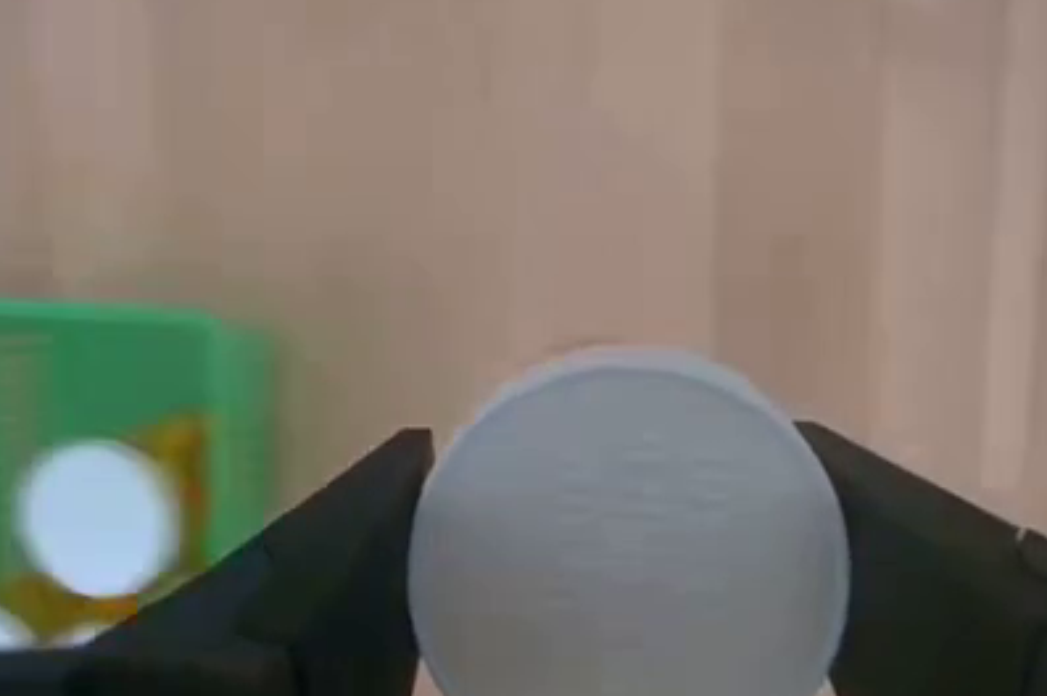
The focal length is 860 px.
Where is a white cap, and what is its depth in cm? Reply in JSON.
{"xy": [98, 502], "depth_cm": 24.0}
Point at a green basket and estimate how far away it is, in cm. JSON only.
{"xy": [22, 378], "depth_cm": 29.4}
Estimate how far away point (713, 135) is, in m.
0.262
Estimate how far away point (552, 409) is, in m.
0.085
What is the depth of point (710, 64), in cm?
25.9
